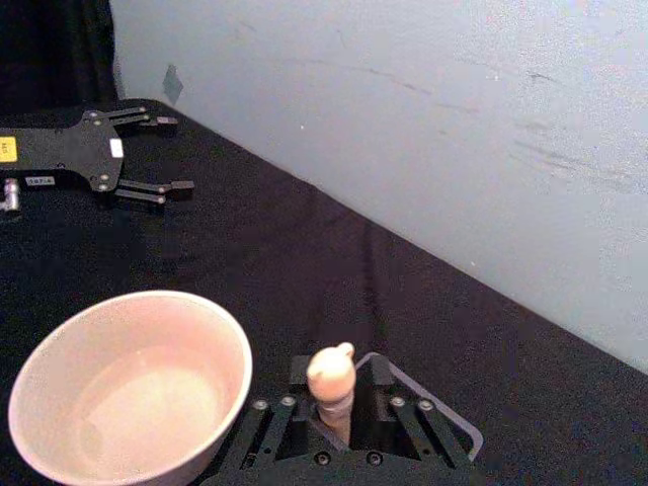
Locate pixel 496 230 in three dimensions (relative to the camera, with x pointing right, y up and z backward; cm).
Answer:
(18.9, 1.4, -42.8)

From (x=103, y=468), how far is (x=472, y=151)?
1.343 feet

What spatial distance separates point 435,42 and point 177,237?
34.4 centimetres

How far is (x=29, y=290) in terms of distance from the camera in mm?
361

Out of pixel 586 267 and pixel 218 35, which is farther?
pixel 218 35

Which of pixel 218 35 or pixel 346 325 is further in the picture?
pixel 218 35

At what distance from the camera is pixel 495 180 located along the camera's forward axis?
408mm

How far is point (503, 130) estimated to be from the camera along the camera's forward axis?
0.384m

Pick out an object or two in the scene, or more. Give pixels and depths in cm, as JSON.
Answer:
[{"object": "cup", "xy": [132, 385], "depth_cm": 28.7}, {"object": "handle", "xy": [332, 377], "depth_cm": 13.6}]

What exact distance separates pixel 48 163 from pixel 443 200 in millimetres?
381

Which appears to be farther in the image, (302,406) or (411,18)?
(411,18)

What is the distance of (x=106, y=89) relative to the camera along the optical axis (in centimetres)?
85.8

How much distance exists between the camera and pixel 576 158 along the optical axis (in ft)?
1.157

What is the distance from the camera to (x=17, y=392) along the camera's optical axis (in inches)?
8.51

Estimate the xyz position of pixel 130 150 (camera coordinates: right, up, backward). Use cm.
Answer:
(-29.6, 14.4, -61.4)

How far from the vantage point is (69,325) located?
25.6 centimetres

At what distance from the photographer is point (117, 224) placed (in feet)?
1.506

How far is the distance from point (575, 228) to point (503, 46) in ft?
0.597
